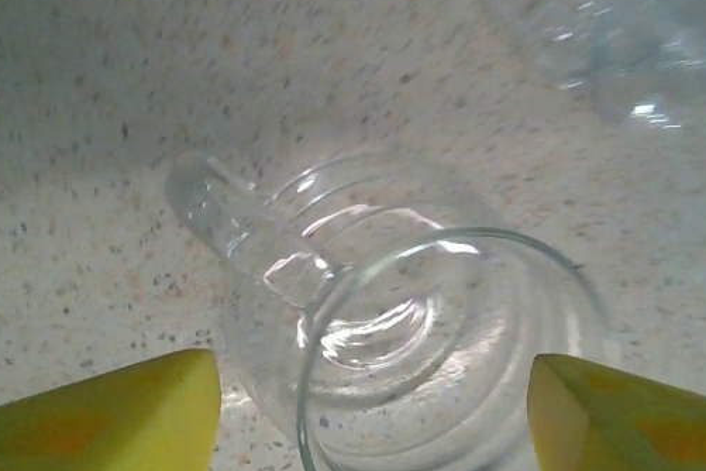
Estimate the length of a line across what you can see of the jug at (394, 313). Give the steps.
Physical span ≈ 13.5 cm
Opposite edges: (242, 376), (552, 249)
Span in pixels = sqrt((552 - 242)^2 + (376 - 249)^2) = 335 px
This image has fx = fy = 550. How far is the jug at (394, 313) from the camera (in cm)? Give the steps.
Distance = focal length * physical span / span in pixels = 550 * 13.5 / 335 = 22.2 cm
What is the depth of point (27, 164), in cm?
18.3
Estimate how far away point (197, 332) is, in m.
0.199
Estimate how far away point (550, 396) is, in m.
0.084
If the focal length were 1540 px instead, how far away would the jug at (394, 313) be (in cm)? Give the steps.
Distance = focal length * physical span / span in pixels = 1540 * 13.5 / 335 = 62.1 cm
